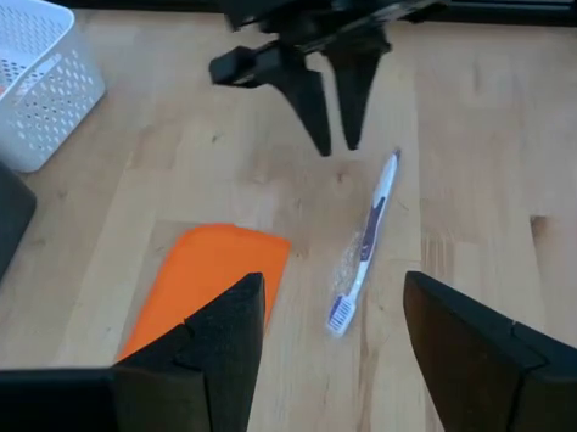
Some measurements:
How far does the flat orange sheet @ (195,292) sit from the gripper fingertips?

~233 millimeters

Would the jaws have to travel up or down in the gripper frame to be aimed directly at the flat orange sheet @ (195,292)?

down

